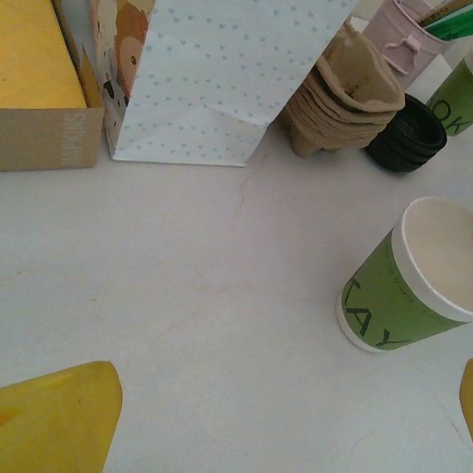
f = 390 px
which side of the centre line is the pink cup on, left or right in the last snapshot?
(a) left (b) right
(b) right
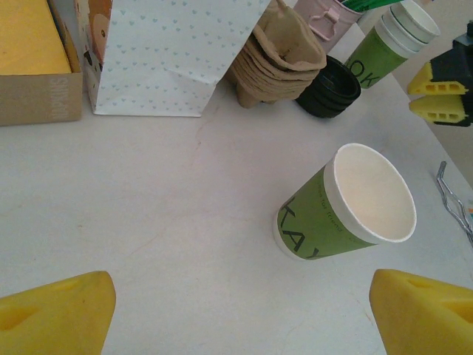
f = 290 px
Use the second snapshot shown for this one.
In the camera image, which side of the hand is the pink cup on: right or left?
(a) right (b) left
(a) right
